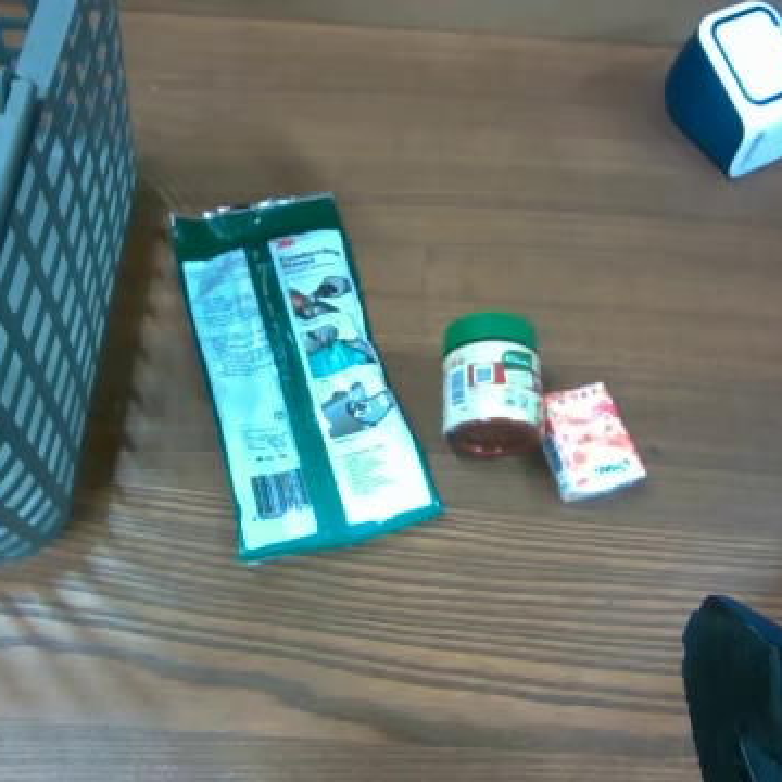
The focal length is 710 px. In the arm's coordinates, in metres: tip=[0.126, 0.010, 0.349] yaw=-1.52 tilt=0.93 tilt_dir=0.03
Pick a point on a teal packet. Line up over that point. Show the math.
Teal packet: pixel (324, 455)
Going straight down, the gripper lands at: (300, 726)
Gap right in the image ≈ 0.013 m
Gap up in the image ≈ 0.170 m
Image right, in the arm's axes = (cos(yaw), sin(yaw)) = (cos(-1.52), sin(-1.52)) = (0.051, -0.999)
Image up, in the arm's axes = (-sin(yaw), cos(yaw)) = (0.999, 0.051)
Move = gap right * image right + gap up * image up = 0.013 * (0.051, -0.999) + 0.170 * (0.999, 0.051) = (0.170, -0.004) m
New position = tip + move = (0.126, 0.010) + (0.170, -0.004) = (0.296, 0.006) m
Distance to move = sqrt(0.170^2 + (-0.004)^2) = 0.170 m
Already lined up (within 0.02 m)? 0.170 >= 0.02, so no
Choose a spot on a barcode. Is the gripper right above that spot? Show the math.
Barcode: pixel (281, 492)
Going straight down, the gripper lands at: (300, 726)
Gap right in the image ≈ -0.016 m
Gap up in the image ≈ 0.142 m
Image right, in the arm's axes = (cos(yaw), sin(yaw)) = (cos(-1.52), sin(-1.52)) = (0.051, -0.999)
Image up, in the arm's axes = (-sin(yaw), cos(yaw)) = (0.999, 0.051)
Move = gap right * image right + gap up * image up = -0.016 * (0.051, -0.999) + 0.142 * (0.999, 0.051) = (0.141, 0.023) m
New position = tip + move = (0.126, 0.010) + (0.141, 0.023) = (0.267, 0.033) m
Distance to move = sqrt(0.141^2 + 0.023^2) = 0.143 m
Lined up (within 0.02 m)? 0.143 >= 0.02, so no
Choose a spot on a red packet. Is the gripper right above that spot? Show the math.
Red packet: pixel (589, 448)
Going straight down, the gripper lands at: (300, 726)
Gap right in the image ≈ 0.192 m
Gap up in the image ≈ 0.172 m
Image right, in the arm's axes = (cos(yaw), sin(yaw)) = (cos(-1.52), sin(-1.52)) = (0.051, -0.999)
Image up, in the arm's axes = (-sin(yaw), cos(yaw)) = (0.999, 0.051)
Move = gap right * image right + gap up * image up = 0.192 * (0.051, -0.999) + 0.172 * (0.999, 0.051) = (0.182, -0.183) m
New position = tip + move = (0.126, 0.010) + (0.182, -0.183) = (0.308, -0.173) m
Distance to move = sqrt(0.182^2 + (-0.183)^2) = 0.258 m
Lined up (within 0.02 m)? 0.258 >= 0.02, so no
